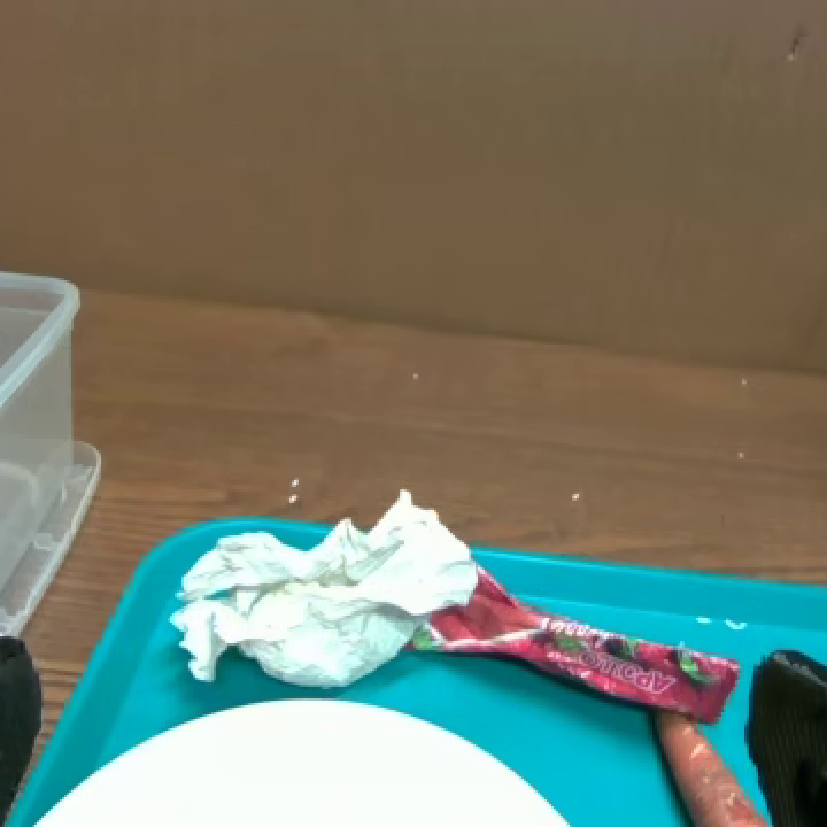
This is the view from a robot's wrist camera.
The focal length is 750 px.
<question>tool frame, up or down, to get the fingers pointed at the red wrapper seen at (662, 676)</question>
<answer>Down.</answer>
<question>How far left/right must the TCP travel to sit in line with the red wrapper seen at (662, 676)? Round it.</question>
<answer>4 inches to the right.</answer>
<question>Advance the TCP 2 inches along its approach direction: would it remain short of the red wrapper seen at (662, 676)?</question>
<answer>Yes.</answer>
